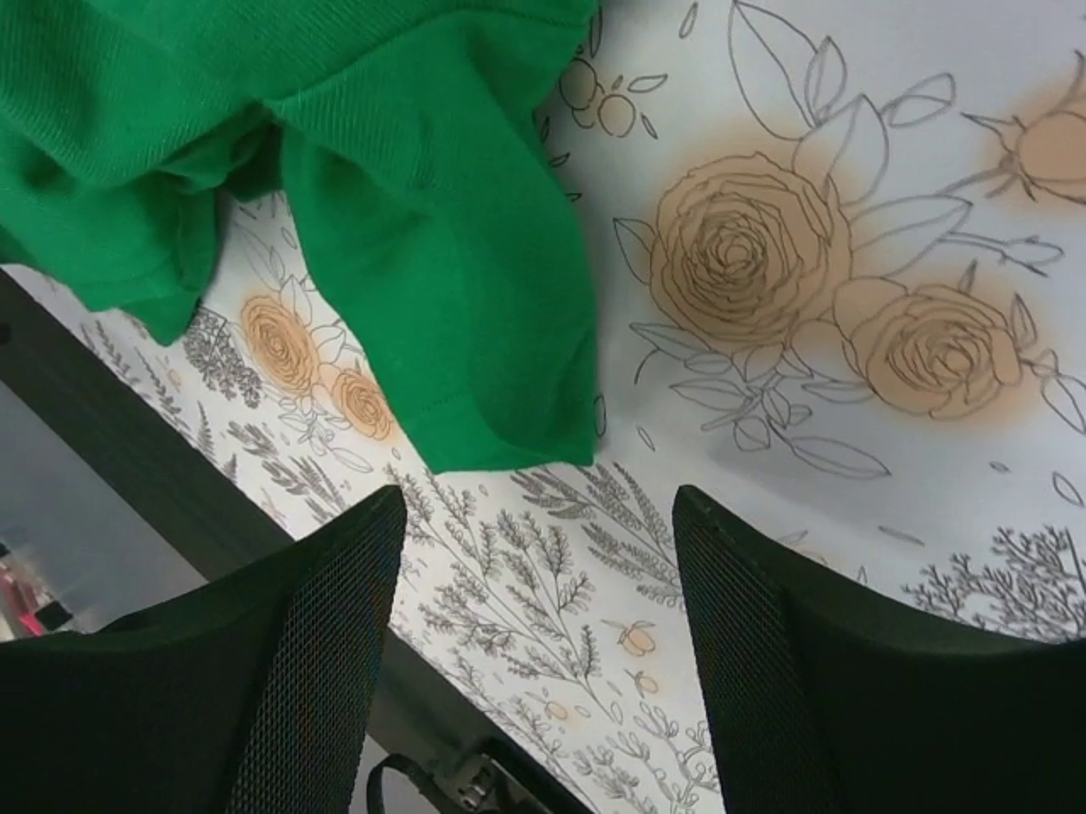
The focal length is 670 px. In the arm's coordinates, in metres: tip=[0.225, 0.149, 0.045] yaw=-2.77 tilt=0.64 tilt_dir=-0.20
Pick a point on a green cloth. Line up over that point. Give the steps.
Green cloth: at (141, 105)
Going straight down, the gripper lands at: (601, 436)
Error right in the image ≈ -0.050 m
Error up in the image ≈ 0.082 m
Image right, in the arm's axes = (cos(yaw), sin(yaw)) = (cos(-2.77), sin(-2.77)) = (-0.932, -0.363)
Image up, in the arm's axes = (-sin(yaw), cos(yaw)) = (0.363, -0.932)
Move = error right × image right + error up × image up = -0.050 × (-0.932, -0.363) + 0.082 × (0.363, -0.932) = (0.076, -0.058) m
New position = tip + move = (0.225, 0.149) + (0.076, -0.058) = (0.301, 0.091) m
Distance to move = √(0.076² + (-0.058)²) = 0.096 m
Lined up to begin with (within 0.02 m)? 0.096 ≥ 0.02, so no
